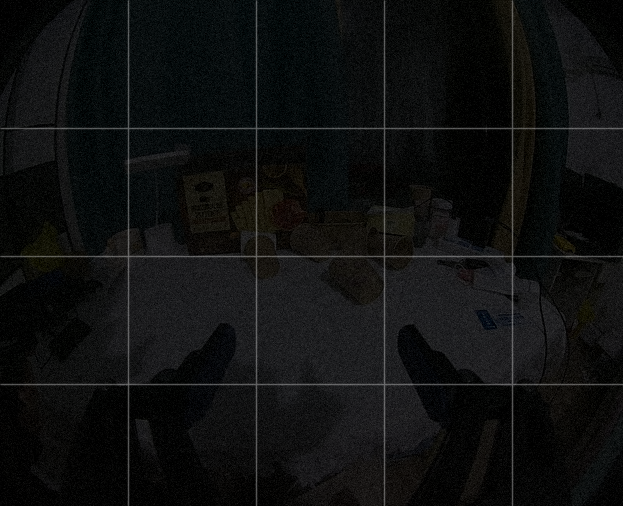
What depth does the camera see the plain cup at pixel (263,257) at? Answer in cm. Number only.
47
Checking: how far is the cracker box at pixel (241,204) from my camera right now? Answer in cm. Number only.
55
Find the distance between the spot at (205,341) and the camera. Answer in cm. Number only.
32
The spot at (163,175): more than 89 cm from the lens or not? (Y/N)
N
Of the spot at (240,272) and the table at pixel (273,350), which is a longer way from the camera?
spot at (240,272)
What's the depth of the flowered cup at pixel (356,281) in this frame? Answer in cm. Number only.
38
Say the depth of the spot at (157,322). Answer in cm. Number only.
34
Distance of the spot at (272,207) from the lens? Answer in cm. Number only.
57
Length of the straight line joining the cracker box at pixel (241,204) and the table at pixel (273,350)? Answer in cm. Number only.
37
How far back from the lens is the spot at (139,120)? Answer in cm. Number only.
47
